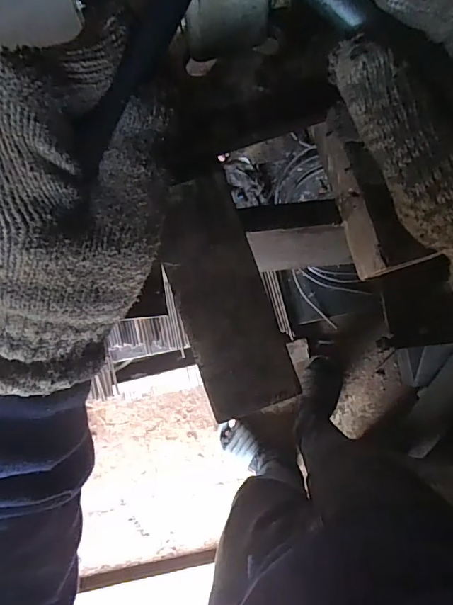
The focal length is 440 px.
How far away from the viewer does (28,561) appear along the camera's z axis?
219 millimetres

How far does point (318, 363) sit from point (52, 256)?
1075 mm

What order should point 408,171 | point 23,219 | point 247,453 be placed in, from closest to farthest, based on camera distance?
1. point 23,219
2. point 408,171
3. point 247,453

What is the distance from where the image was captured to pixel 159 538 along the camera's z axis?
120.7 cm

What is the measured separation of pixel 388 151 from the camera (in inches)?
6.82

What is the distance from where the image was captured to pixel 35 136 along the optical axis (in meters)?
0.143

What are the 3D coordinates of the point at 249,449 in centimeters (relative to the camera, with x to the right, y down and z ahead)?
(6.0, 38.6, 114.6)

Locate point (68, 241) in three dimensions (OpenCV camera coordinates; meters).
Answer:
(-0.058, -0.022, 0.161)

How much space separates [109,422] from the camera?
1211 mm

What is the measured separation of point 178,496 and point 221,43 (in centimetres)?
121.2

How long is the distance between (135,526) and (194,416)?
1.112ft

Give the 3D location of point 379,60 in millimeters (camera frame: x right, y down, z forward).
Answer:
(57, -90, 163)

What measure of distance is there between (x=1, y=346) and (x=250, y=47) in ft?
0.639

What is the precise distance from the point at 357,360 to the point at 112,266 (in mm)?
1130

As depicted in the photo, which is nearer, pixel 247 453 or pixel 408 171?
pixel 408 171

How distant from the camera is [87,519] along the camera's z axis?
1189 millimetres

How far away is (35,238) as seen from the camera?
15.5cm

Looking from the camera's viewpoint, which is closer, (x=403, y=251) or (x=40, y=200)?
(x=40, y=200)

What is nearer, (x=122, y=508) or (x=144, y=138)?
(x=144, y=138)

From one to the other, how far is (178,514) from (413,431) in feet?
2.232

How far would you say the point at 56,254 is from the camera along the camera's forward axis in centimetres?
15.9

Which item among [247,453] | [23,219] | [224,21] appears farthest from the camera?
[247,453]

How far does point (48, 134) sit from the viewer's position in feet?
0.473
